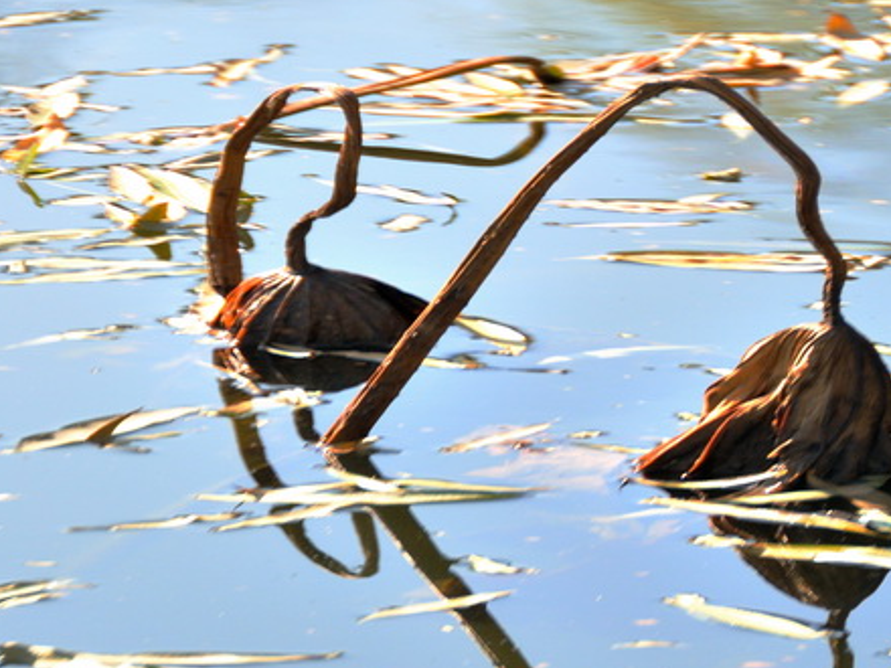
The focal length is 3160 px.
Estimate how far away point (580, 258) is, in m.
1.211
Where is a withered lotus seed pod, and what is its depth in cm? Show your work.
Position in the image: (308, 284)
Edge pixels: (312, 351), (331, 88)
Apparent span = sqrt((331 - 312)^2 + (351 - 88)^2) = 264 px
Actual span ≈ 9.2 cm
Depth = focal length * actual span / apparent span = 3160 * 9.2 / 264 = 110.1 cm
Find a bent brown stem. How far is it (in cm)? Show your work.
Position in the image: (521, 213)
Edge pixels: (322, 440), (788, 140)
Apparent span = sqrt((788 - 322)^2 + (440 - 140)^2) = 554 px
Actual span ≈ 17.0 cm
Depth = focal length * actual span / apparent span = 3160 * 17.0 / 554 = 97.0 cm
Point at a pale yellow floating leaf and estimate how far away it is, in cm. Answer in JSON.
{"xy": [841, 555], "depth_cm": 90.2}
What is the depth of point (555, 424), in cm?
101.7
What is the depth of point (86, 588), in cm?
88.5
